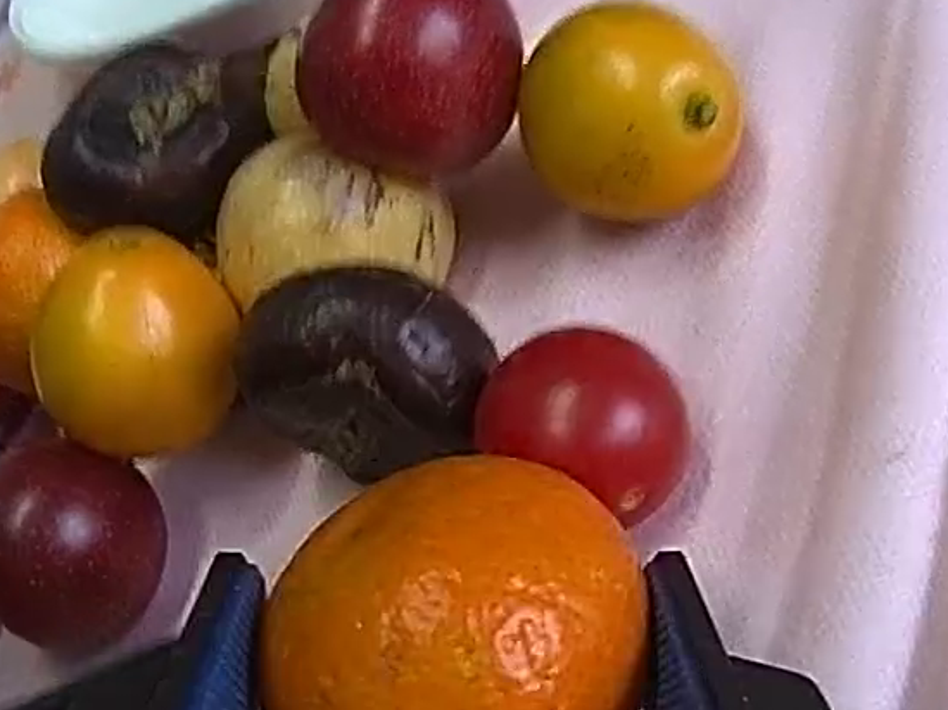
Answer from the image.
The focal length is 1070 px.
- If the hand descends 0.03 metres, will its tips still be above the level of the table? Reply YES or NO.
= NO
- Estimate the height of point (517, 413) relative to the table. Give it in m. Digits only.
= 0.018
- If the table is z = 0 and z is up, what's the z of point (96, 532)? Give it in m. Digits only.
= 0.020
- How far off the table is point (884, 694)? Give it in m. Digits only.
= 0.000
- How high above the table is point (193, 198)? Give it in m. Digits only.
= 0.026
